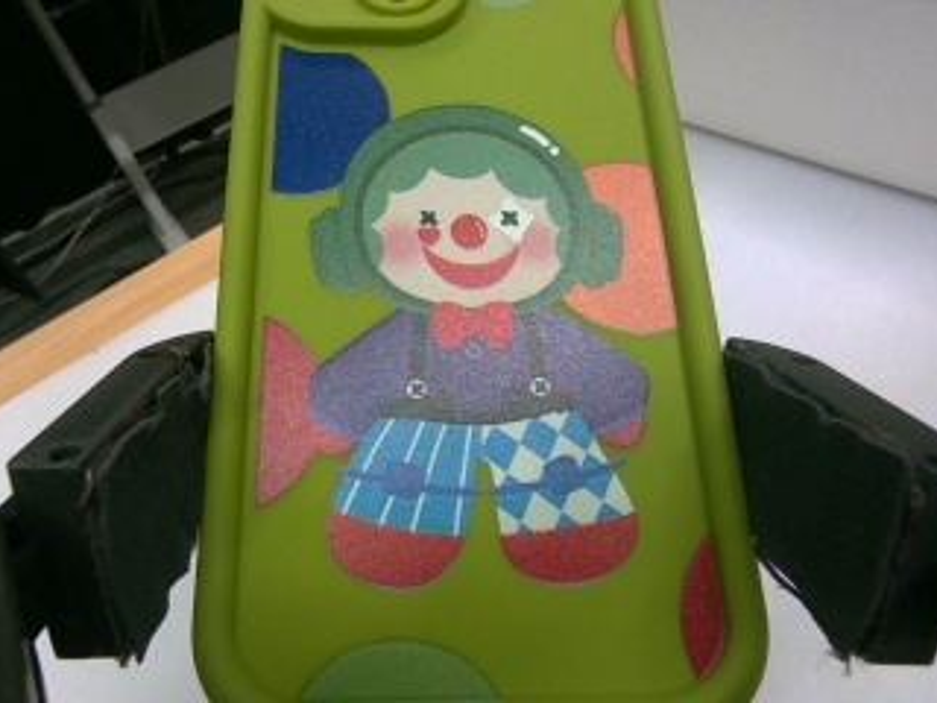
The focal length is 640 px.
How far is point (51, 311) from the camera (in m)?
1.62
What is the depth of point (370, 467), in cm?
8.2
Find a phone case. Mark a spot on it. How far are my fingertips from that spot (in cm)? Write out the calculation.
Where the fingertips would meet: at (461, 394), depth ≈ 11.4 cm
Phone case: at (478, 543), depth ≈ 8.0 cm
Forward = object depth − fingertip depth = 8.0 − 11.4 = -3.4 cm
Right of the fingertips ≈ -0.1 cm
Down from the fingertips ≈ 1.7 cm
Total distance = √(forward² + right² + down²) = √((-3.4)² + (-0.1)² + 1.7²) = 3.8 cm
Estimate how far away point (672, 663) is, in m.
0.08
